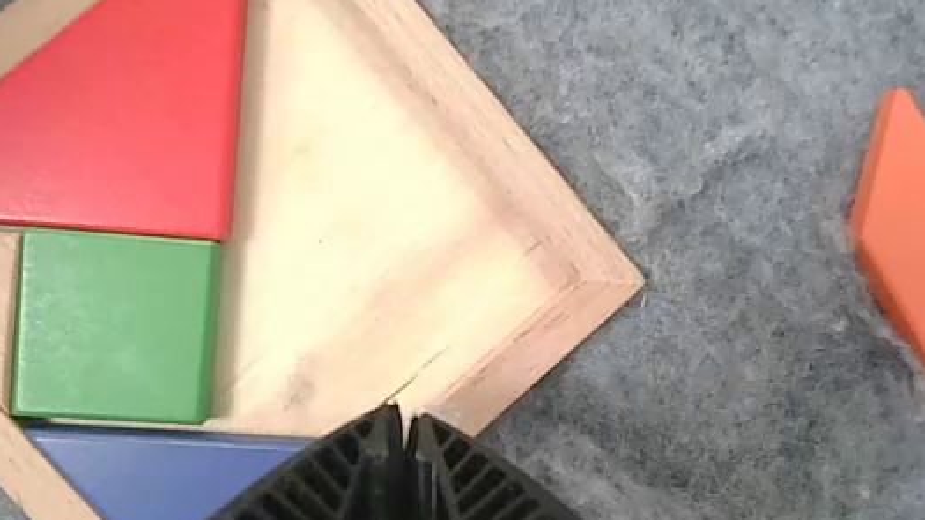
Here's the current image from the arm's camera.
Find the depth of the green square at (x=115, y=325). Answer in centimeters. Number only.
15.6

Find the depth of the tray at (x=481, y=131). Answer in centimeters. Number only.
16.9

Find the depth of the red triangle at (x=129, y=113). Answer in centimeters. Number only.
15.8

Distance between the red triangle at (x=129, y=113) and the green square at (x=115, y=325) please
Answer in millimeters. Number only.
42

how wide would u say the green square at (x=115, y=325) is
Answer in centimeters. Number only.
3.7

